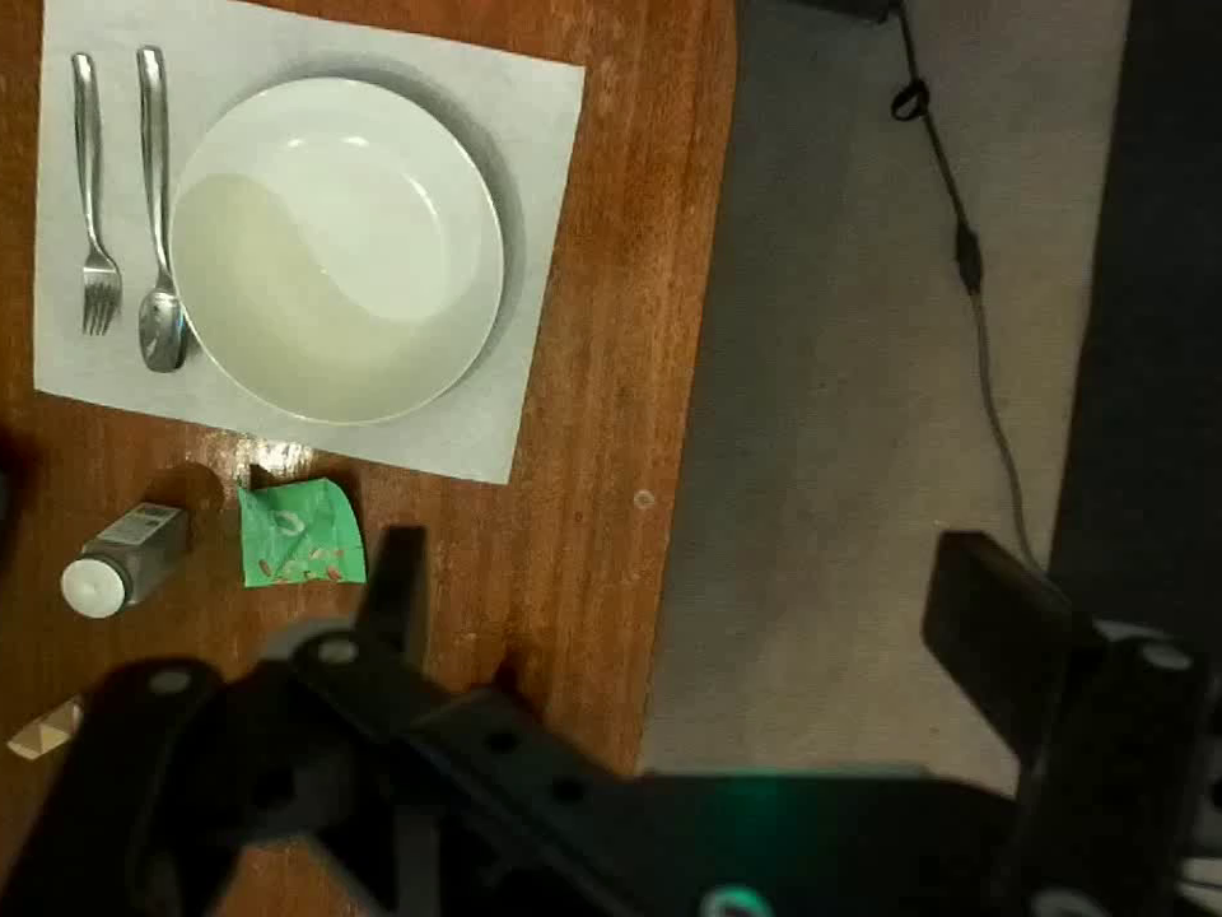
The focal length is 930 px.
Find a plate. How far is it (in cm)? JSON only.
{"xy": [339, 255], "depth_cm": 62.2}
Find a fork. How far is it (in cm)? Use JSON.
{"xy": [93, 203], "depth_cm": 63.4}
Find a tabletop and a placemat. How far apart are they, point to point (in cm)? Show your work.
Tabletop: at (581, 561), depth ≈ 67.4 cm
Placemat: at (466, 428), depth ≈ 65.3 cm
Gap in the image plane ≈ 12.5 cm
Depth gap = 67.4 − 65.3 = 2.1 cm
Straight-line distance = √(gap in the image plane² + depth gap²) = √(12.5² + 2.1²) = 12.7 cm
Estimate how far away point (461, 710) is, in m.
0.097
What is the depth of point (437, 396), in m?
0.615
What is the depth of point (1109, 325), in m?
1.293
